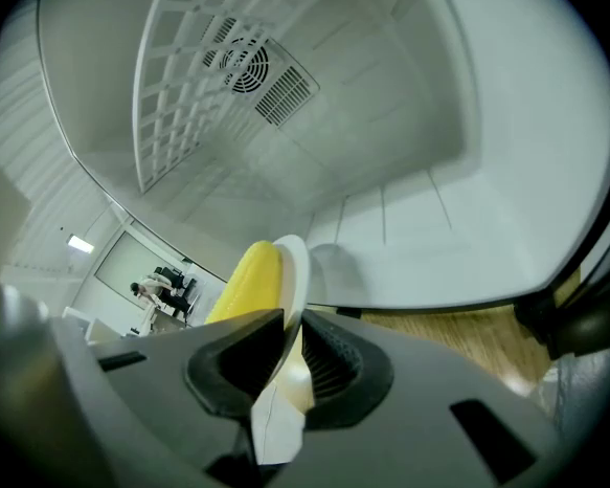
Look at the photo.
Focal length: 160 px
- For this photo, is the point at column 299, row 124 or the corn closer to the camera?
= corn
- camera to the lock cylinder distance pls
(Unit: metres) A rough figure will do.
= Lock cylinder not found
